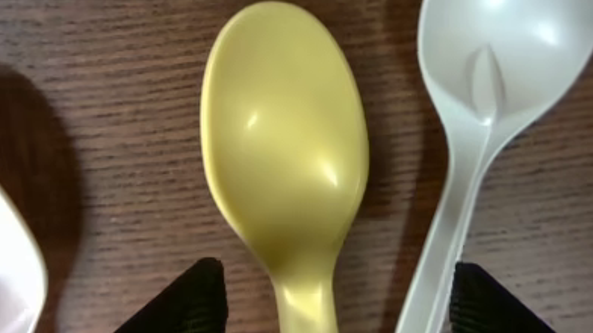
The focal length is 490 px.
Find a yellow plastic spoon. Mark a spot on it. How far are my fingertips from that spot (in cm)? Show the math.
Where the fingertips would meet: at (336, 284), depth ≈ 9.5 cm
Yellow plastic spoon: at (283, 118), depth ≈ 8.7 cm
Forward = object depth - fingertip depth = 8.7 - 9.5 = -0.8 cm
Right of the fingertips ≈ -0.9 cm
Down from the fingertips ≈ -3.2 cm
Total distance = sqrt(forward^2 + right^2 + down^2) = sqrt((-0.8)^2 + (-0.9)^2 + (-3.2)^2) = 3.4 cm
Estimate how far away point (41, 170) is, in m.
0.10
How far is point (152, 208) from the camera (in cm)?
10.7
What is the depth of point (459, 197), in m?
0.11
